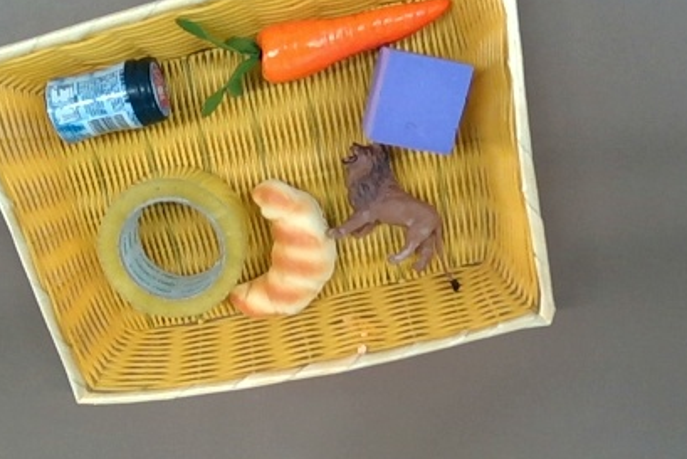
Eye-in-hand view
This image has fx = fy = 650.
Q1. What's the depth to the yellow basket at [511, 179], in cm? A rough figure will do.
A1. 46cm

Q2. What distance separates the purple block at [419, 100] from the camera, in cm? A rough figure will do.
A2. 44cm

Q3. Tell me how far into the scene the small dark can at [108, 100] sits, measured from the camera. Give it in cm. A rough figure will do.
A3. 46cm

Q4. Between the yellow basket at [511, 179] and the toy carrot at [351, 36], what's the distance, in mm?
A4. 152mm

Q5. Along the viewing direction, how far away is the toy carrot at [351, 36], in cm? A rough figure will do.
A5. 46cm

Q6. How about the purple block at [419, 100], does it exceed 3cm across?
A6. yes

